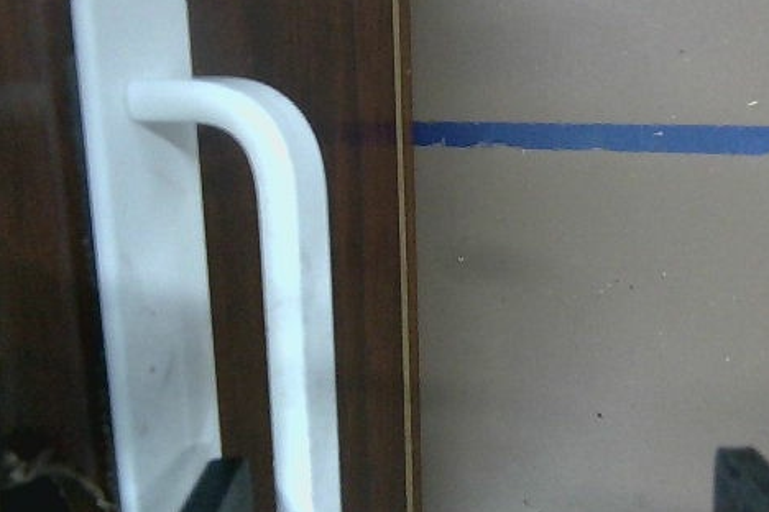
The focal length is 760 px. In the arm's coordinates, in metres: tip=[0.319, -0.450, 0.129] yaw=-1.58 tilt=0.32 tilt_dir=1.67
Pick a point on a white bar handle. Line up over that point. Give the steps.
White bar handle: at (286, 288)
Where the gripper would land: (566, 301)
Error right in the image ≈ -0.024 m
Error up in the image ≈ 0.047 m
Image right, in the arm's axes = (cos(yaw), sin(yaw)) = (cos(-1.58), sin(-1.58)) = (-0.009, -1.000)
Image up, in the arm's axes = (-sin(yaw), cos(yaw)) = (1.000, -0.009)
Move = error right × image right + error up × image up = -0.024 × (-0.009, -1.000) + 0.047 × (1.000, -0.009) = (0.047, 0.024) m
Goal = tip + move = (0.319, -0.450) + (0.047, 0.024) = (0.366, -0.426) m
Distance to move = √(0.047² + 0.024²) = 0.053 m
Lined up before the move (within 0.02 m)? 0.053 ≥ 0.02, so no
